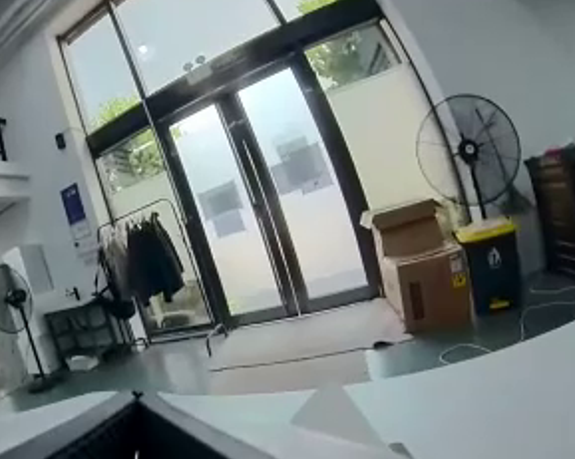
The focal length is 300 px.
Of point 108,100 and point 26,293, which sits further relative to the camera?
point 108,100

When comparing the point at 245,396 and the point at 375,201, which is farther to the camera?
the point at 375,201

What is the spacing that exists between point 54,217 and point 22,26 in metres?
2.696

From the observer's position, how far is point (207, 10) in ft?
9.390

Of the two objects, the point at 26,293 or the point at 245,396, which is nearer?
the point at 245,396

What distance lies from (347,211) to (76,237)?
285.8 cm

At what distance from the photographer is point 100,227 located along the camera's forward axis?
2.774 meters

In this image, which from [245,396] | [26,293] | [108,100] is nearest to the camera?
[245,396]

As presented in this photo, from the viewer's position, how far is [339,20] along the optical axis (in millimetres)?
2736

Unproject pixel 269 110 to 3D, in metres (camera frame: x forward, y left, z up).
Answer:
(2.910, 0.117, 1.134)

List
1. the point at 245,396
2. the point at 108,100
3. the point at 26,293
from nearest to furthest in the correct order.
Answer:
the point at 245,396 → the point at 26,293 → the point at 108,100

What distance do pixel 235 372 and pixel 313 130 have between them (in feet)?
7.139

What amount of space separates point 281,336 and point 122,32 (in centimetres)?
372.9

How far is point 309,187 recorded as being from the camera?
2.938 metres

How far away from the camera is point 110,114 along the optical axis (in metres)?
2.999

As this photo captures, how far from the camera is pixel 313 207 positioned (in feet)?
9.673

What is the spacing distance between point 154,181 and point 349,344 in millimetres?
2416

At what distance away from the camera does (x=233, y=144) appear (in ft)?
9.645

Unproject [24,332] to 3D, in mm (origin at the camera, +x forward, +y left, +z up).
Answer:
(2374, 2828, -1225)

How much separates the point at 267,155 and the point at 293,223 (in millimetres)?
678

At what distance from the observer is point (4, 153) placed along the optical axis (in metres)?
2.762

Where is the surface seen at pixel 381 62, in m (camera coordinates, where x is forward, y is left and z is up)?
(2.836, -0.955, 1.496)

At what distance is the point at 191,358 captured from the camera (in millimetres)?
2454
